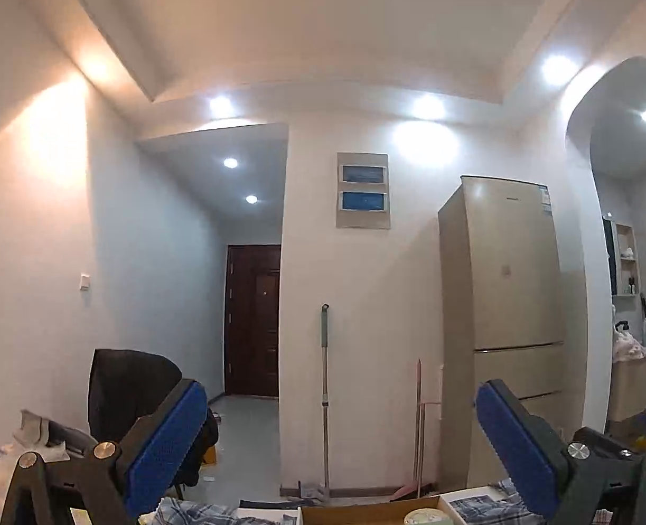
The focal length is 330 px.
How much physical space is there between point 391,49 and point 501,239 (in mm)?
1311

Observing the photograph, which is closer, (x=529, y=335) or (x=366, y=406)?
(x=529, y=335)

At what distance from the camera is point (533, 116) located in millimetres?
1785

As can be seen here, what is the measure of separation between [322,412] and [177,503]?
53.64 inches

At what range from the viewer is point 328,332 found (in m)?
1.795

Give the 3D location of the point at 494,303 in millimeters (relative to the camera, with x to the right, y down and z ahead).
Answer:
(768, 175, 1310)

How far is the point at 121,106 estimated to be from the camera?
1.797m

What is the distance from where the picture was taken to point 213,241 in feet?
13.462

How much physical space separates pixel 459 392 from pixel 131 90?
2675 millimetres

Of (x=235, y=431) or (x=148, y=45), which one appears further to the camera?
(x=235, y=431)

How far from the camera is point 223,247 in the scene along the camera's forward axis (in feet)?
14.803

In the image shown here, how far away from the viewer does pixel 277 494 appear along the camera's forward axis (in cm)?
160.3

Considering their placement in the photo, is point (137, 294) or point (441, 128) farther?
point (137, 294)

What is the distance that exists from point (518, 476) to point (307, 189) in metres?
1.992

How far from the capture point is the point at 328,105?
202.2 cm

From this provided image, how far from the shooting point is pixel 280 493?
1.614 meters

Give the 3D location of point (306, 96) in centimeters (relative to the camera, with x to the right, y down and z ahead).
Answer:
(-11.8, -108.4, 192.2)

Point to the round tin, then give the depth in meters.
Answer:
[422, 517], 0.347 meters
